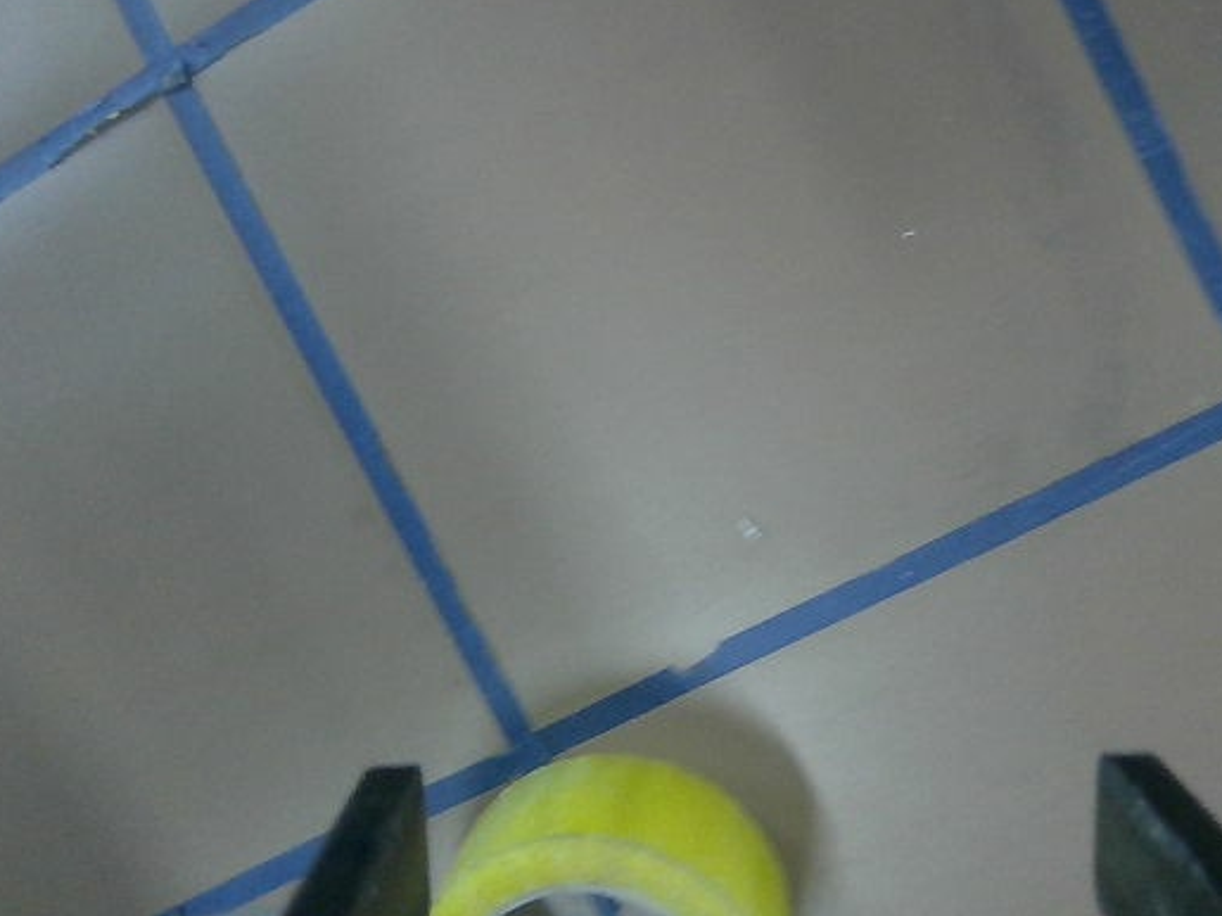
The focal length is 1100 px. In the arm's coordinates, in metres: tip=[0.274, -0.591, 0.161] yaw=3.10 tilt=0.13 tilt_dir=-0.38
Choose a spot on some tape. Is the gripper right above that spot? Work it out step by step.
Tape: pixel (637, 860)
Going straight down, the gripper lands at: (787, 547)
Offset right in the picture ≈ -0.040 m
Offset up in the picture ≈ -0.076 m
Picture right, in the arm's axes = (cos(yaw), sin(yaw)) = (cos(3.10), sin(3.10)) = (-0.999, 0.042)
Picture up, in the arm's axes = (-sin(yaw), cos(yaw)) = (-0.042, -0.999)
Move = offset right × picture right + offset up × picture up = -0.040 × (-0.999, 0.042) + (-0.076) × (-0.042, -0.999) = (0.043, 0.074) m
New position = tip + move = (0.274, -0.591) + (0.043, 0.074) = (0.317, -0.517) m
Length of the move = √(0.043² + 0.074²) = 0.086 m
Lined up (within 0.02 m)? 0.086 ≥ 0.02, so no
